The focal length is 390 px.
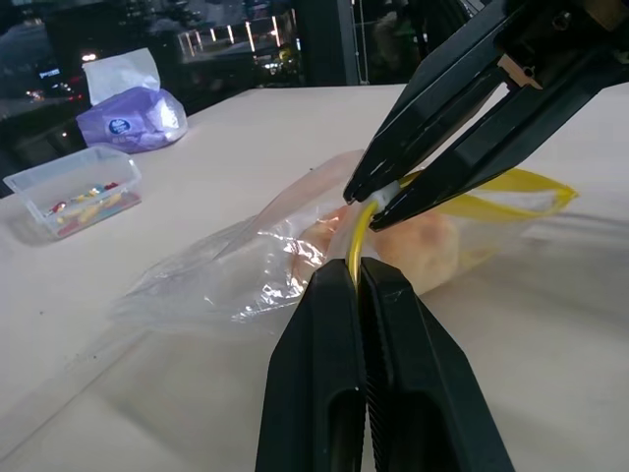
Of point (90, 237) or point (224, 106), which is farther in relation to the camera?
point (224, 106)

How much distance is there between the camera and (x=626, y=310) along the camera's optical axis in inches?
7.19

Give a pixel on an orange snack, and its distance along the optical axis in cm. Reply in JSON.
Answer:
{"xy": [422, 241], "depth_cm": 14.7}

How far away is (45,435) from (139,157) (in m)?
0.420

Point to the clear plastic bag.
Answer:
(245,271)

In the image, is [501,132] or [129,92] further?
[129,92]

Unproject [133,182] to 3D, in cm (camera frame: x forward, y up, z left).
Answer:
(38.5, 5.6, 18.3)

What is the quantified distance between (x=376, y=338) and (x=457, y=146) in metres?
0.065

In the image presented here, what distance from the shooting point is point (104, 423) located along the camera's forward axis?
17.4 centimetres

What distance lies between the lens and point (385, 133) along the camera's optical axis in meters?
0.110

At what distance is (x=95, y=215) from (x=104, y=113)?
23.0 cm

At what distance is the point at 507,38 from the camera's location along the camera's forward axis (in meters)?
0.106

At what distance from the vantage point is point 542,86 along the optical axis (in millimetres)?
105

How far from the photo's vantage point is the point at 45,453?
0.548 feet

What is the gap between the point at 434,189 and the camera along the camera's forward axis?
0.363 ft

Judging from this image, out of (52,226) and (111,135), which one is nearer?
(52,226)

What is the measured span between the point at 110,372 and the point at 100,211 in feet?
0.705

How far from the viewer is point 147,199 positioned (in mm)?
392

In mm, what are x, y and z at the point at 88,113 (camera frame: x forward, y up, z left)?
(522, 172, 310)
